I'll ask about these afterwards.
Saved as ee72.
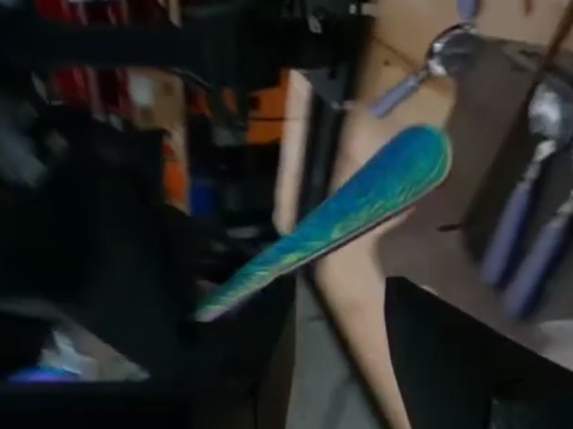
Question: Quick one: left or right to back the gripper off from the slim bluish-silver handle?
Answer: left

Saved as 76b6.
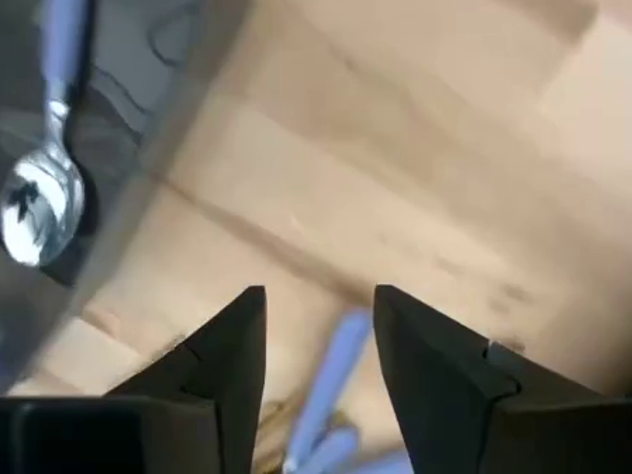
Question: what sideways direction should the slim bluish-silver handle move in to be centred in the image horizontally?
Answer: right

